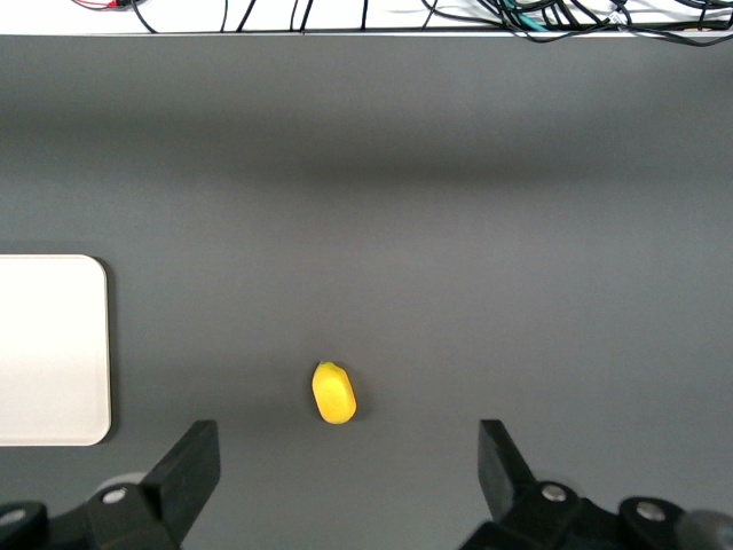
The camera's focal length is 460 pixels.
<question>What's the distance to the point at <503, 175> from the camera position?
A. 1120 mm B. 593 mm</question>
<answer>B</answer>
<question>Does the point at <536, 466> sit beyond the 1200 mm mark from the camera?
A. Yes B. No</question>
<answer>B</answer>
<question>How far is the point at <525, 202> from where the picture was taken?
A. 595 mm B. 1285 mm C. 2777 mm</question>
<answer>A</answer>
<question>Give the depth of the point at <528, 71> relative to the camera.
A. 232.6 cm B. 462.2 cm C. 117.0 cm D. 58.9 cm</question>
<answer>D</answer>
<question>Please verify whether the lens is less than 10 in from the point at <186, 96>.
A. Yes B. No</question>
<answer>B</answer>
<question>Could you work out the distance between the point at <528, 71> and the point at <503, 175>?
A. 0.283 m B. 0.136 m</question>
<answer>B</answer>
